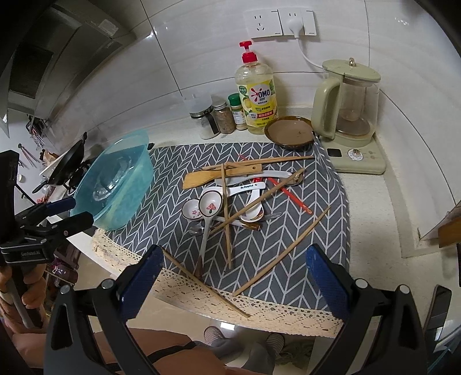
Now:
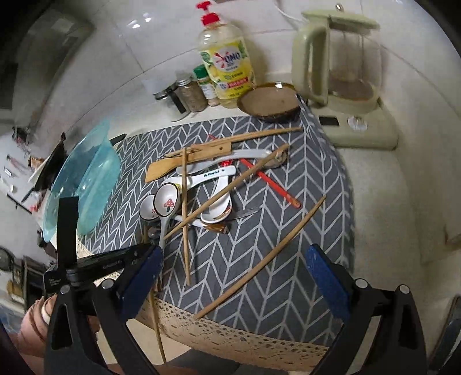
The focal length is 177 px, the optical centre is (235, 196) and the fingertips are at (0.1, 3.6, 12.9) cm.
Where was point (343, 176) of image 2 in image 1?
[343, 193]
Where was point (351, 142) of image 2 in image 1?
[349, 169]
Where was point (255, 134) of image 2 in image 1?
[279, 159]
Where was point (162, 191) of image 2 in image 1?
[206, 196]
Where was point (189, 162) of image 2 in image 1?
[226, 176]
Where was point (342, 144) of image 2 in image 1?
[343, 170]
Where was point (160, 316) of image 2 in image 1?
[200, 297]
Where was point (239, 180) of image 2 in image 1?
[268, 193]
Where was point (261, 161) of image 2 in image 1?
[284, 181]
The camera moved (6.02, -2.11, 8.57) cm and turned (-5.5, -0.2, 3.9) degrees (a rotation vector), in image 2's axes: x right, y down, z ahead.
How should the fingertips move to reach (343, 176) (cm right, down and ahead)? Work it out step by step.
In image 1: (343, 193)
Lens distortion: too large to triangulate
Depth ≈ 20.8 cm
Right of the camera ≈ 14.9 cm
Down from the camera ≈ -2.6 cm
From the fingertips = (right, down, depth) − fingertips = (14.9, -2.6, 20.8) − (0.1, 3.6, 12.9) = (14.8, -6.2, 7.9) cm
Would the fingertips close on that exact spot? no
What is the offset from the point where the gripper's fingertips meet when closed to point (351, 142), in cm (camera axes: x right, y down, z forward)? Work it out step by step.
In image 1: (349, 169)
Lens distortion: too large to triangulate
Depth ≈ 22.8 cm
Right of the camera ≈ 18.5 cm
Down from the camera ≈ -8.5 cm
From the fingertips = (right, down, depth) − fingertips = (18.5, -8.5, 22.8) − (0.1, 3.6, 12.9) = (18.4, -12.1, 9.9) cm
Would the fingertips close on that exact spot? no
